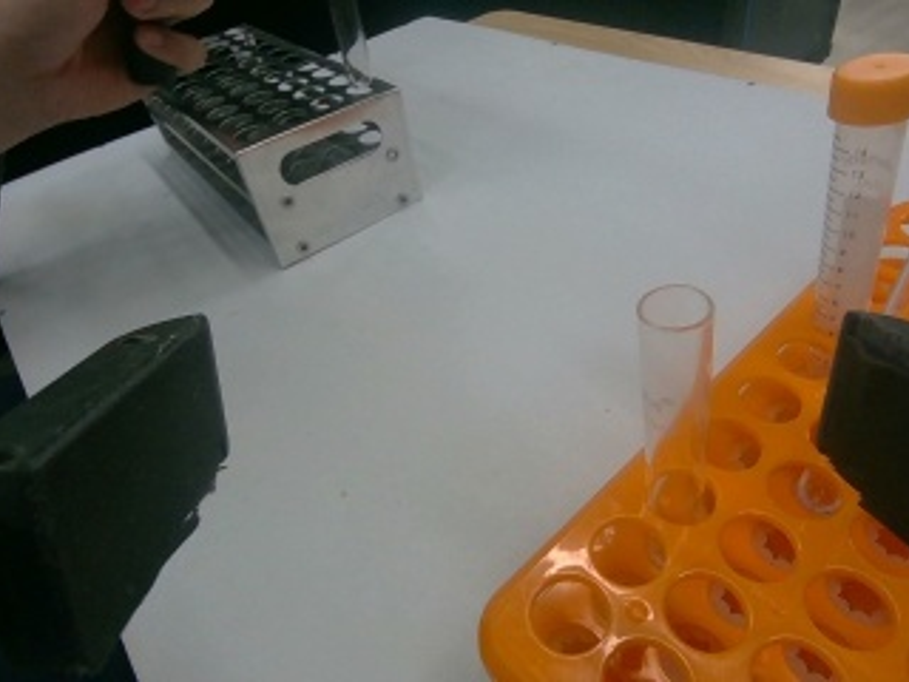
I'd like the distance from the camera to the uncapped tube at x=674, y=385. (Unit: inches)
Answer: 5
